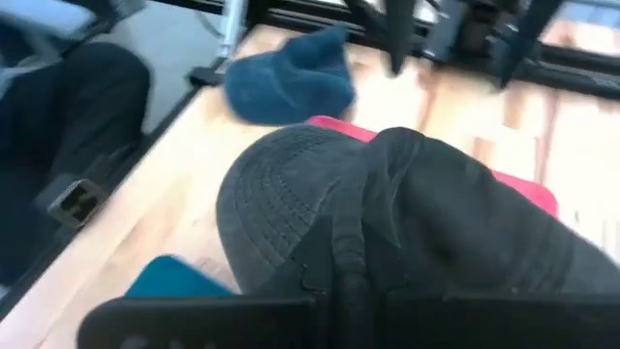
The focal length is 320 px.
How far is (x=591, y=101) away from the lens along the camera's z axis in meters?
0.44

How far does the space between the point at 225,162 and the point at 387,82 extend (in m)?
0.27

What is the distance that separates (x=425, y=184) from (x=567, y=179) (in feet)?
1.16

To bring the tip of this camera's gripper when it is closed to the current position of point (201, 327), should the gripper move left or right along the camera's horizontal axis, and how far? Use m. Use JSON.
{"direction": "left", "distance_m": 0.022}

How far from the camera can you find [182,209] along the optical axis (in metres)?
0.38

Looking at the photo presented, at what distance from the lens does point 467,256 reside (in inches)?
5.09

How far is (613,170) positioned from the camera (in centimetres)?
37.8

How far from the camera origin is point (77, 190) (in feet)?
1.14

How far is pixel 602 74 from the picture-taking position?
45.1 centimetres

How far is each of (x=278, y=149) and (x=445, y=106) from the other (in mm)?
356

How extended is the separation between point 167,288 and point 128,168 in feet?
0.67

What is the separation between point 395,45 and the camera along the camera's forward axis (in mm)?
140

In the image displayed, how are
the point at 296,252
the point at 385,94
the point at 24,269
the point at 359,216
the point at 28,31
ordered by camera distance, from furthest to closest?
the point at 28,31 → the point at 385,94 → the point at 24,269 → the point at 359,216 → the point at 296,252

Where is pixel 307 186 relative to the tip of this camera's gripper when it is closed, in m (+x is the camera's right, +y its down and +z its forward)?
(-0.011, -0.014, 0.031)

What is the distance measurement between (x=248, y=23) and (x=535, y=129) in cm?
48.8

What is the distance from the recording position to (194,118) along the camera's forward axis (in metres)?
0.46

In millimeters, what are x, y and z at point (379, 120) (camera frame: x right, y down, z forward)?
(99, -77, 438)

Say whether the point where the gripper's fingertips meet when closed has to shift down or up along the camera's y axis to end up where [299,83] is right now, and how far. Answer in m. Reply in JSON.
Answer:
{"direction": "up", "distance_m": 0.142}

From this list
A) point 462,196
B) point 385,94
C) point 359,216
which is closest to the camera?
point 359,216

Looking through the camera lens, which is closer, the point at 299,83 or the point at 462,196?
the point at 462,196

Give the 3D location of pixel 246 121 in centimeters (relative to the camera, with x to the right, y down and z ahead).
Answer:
(-8.9, -7.8, 45.2)

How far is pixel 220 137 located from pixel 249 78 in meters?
0.09

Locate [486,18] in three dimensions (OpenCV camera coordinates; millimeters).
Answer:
(245, -215, 426)

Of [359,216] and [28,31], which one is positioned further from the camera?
[28,31]

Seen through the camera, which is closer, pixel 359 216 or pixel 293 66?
pixel 359 216

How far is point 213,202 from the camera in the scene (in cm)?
38.3

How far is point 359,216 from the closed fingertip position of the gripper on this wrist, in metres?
0.01
